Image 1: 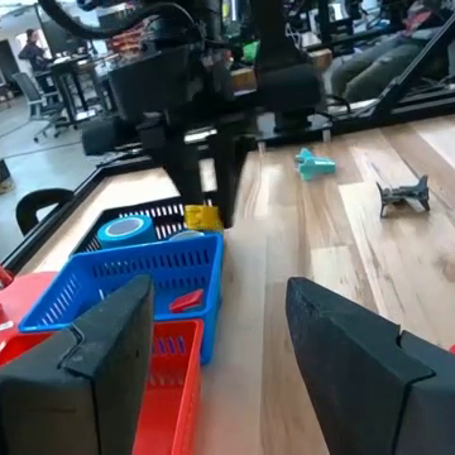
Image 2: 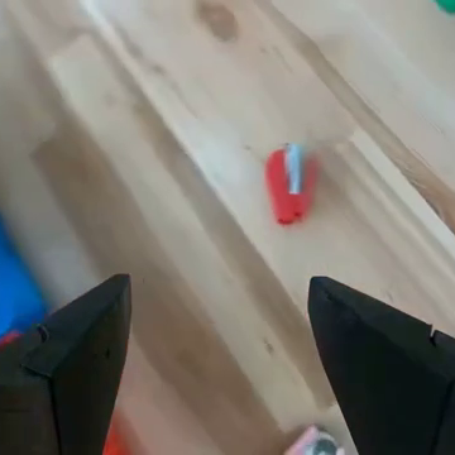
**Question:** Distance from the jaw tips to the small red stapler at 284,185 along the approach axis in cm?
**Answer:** 12.9

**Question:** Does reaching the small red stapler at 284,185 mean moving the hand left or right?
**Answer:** right

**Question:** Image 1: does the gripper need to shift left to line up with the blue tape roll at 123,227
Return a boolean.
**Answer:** True

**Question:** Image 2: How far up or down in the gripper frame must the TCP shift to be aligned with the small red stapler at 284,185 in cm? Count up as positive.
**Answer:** +0.1

